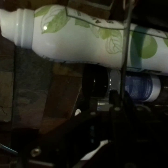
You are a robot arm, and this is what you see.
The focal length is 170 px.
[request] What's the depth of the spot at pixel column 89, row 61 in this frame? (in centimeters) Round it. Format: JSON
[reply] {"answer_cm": 17}
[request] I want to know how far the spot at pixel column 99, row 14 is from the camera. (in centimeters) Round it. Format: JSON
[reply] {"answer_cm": 19}
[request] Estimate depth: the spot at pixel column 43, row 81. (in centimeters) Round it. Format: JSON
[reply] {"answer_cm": 24}
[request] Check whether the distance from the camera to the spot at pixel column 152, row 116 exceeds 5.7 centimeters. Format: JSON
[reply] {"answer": true}
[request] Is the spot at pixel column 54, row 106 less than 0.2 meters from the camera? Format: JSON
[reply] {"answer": false}
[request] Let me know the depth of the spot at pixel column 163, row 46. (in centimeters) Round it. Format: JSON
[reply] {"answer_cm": 18}
